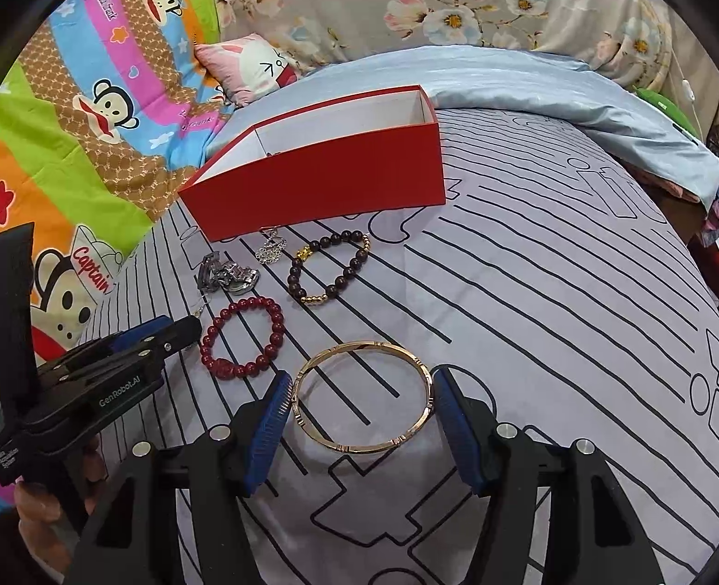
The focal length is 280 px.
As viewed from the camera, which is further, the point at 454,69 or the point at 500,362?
the point at 454,69

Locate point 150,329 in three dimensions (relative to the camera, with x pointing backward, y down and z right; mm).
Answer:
(-160, 24, -146)

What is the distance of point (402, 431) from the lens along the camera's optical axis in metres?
0.113

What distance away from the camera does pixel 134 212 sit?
15.13 inches

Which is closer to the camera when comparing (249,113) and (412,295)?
(412,295)

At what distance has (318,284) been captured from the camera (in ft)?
0.606

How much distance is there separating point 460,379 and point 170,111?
0.881 metres

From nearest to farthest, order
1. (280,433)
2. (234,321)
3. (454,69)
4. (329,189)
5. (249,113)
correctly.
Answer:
1. (280,433)
2. (234,321)
3. (329,189)
4. (454,69)
5. (249,113)

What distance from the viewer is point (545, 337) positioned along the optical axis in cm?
12.0

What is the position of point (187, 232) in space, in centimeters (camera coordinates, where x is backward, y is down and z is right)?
(-30.0, -7.5, -20.9)

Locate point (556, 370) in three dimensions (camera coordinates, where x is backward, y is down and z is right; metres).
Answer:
(-0.108, 0.035, 0.093)

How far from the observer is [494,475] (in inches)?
2.27

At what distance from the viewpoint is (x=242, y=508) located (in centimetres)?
10.0

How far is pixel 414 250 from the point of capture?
0.182 meters

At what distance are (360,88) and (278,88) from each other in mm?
620

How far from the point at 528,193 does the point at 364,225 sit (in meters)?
0.137

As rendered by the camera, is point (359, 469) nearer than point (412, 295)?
Yes

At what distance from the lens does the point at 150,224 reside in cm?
42.2

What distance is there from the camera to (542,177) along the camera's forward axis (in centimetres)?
20.1

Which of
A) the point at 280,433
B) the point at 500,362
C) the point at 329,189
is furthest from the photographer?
the point at 329,189

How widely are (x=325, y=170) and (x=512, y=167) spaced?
17.0 cm

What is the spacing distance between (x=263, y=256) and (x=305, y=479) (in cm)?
16.8

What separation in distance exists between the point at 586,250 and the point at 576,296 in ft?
0.143
